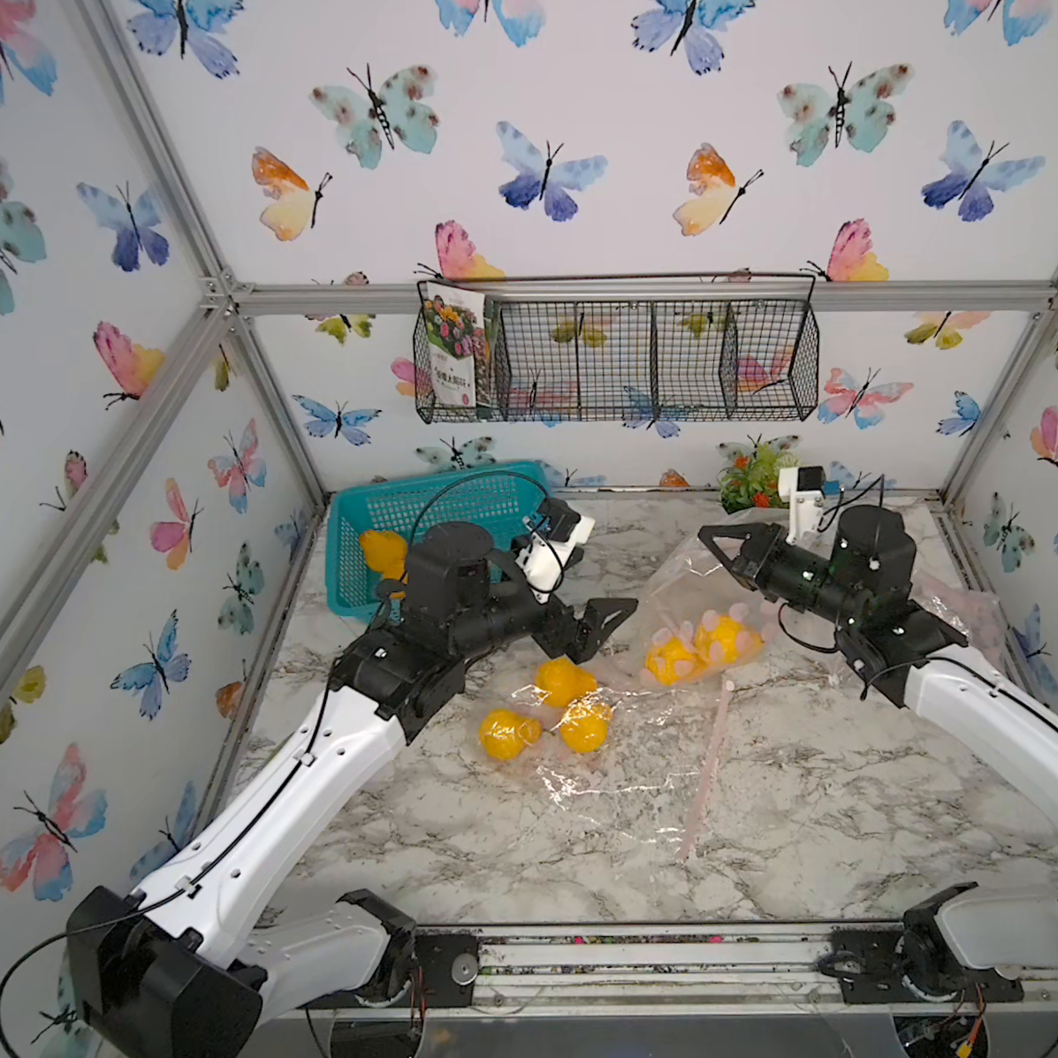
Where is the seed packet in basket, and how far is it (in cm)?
(453, 333), 90.8 cm
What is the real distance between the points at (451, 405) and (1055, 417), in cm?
89.5
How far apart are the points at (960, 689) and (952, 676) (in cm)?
1.2
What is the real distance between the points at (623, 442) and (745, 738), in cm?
55.2
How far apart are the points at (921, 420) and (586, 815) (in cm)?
86.3
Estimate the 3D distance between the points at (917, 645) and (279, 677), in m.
0.870
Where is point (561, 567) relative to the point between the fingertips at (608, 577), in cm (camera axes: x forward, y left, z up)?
1.5, 5.0, 1.0
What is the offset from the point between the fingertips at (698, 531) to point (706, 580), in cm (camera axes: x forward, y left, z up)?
1.9, -1.2, -5.6
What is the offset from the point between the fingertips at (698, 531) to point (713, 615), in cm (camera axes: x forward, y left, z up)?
5.8, -2.7, -10.0
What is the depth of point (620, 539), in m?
1.171
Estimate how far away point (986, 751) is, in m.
0.518
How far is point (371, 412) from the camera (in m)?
1.135
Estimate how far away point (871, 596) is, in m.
0.605
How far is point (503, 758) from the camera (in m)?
0.895
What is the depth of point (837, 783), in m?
0.892
